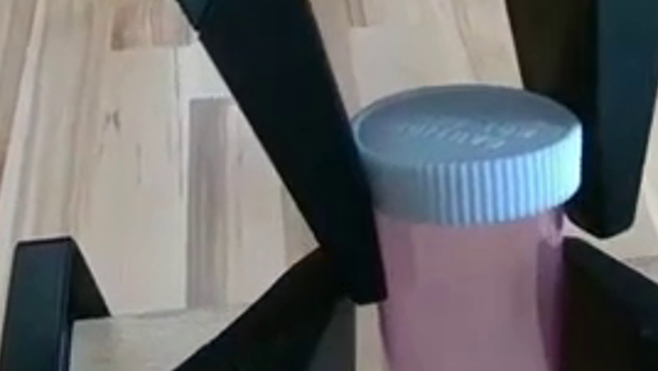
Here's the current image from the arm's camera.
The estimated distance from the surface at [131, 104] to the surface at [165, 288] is 11.0 cm.
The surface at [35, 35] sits 44.8 cm from the camera.
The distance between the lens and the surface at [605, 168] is 9.6 cm.
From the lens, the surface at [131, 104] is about 41.9 cm away.
